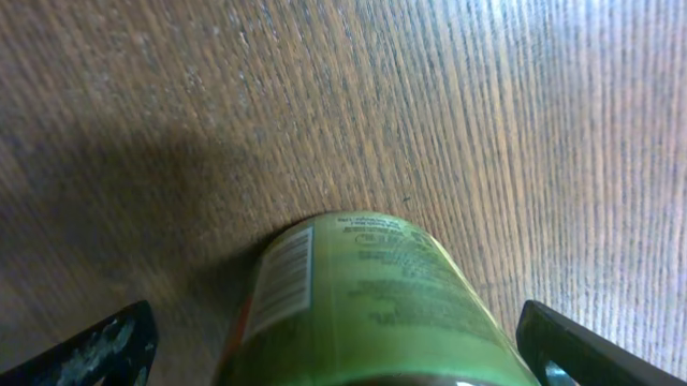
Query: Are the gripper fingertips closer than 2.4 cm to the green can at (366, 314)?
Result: No
